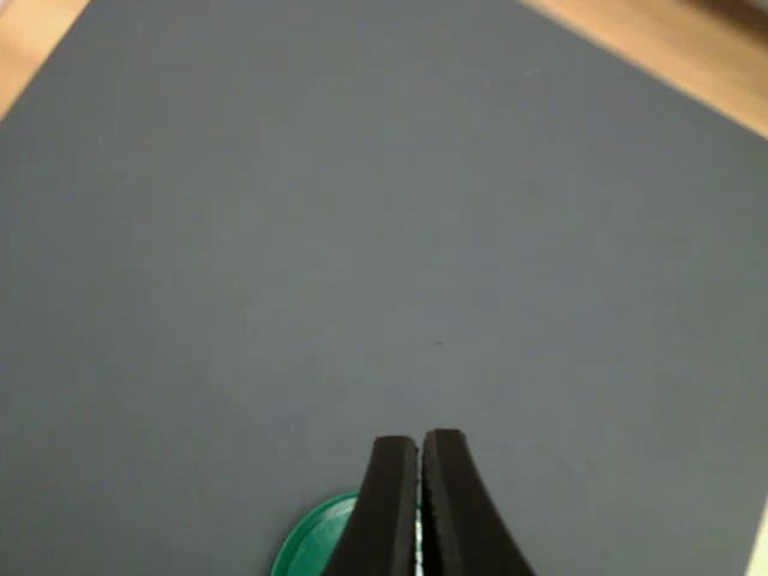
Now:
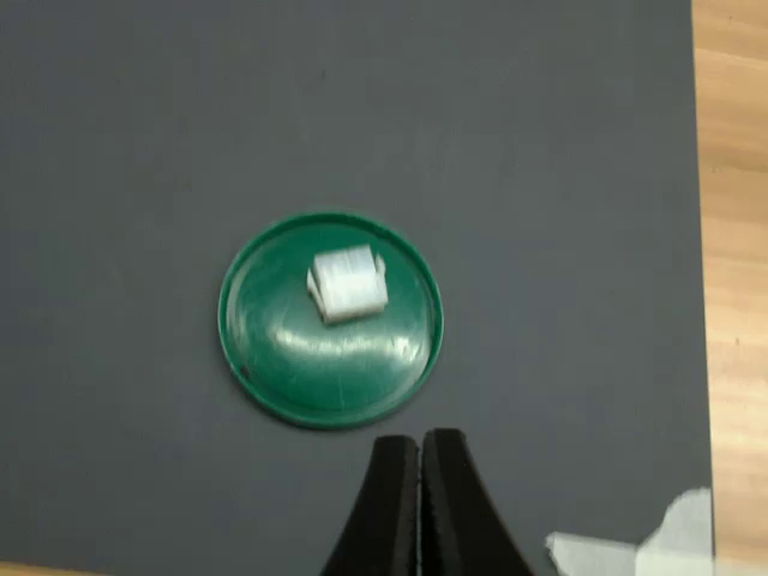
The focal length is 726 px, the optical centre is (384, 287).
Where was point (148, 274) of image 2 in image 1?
[222, 497]
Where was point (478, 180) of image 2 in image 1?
[549, 487]
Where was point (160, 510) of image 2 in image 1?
out of view
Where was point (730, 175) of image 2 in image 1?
out of view
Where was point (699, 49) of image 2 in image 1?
out of view
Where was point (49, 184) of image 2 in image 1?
[162, 380]
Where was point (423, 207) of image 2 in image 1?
hidden
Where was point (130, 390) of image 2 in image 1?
out of view
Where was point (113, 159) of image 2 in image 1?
[225, 369]
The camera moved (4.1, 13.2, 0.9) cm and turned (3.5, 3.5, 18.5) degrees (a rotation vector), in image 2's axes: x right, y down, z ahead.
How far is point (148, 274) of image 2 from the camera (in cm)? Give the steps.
Match in image 1: (222, 497)
Lens distortion: small
Without the rotation = (222, 497) rotated by (-3.5, -3.5, -18.5) degrees = (257, 598)
Parallax in y = 598 - 274 = 324 px
Pixels from centre = 598 - 287 = 311 px
Depth = (focal length × move down - pixels from centre × move ahead) / parallax = (726 × 13.2 - 311 × 0.9) / 324 = (9583.2 - 279.9) / 324 = 9303.3 / 324 = 28.7 cm
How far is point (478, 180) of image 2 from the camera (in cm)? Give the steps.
Match in image 1: (549, 487)
Lens distortion: small
Without the rotation = (549, 487) rotated by (-3.5, -3.5, -18.5) degrees = (568, 475)
Parallax in y = 475 - 180 = 295 px
Pixels from centre = 475 - 287 = 188 px
Depth = (focal length × move down - pixels from centre × move ahead) / parallax = (726 × 13.2 - 188 × 0.9) / 295 = (9583.2 - 169.2) / 295 = 9414 / 295 = 31.9 cm
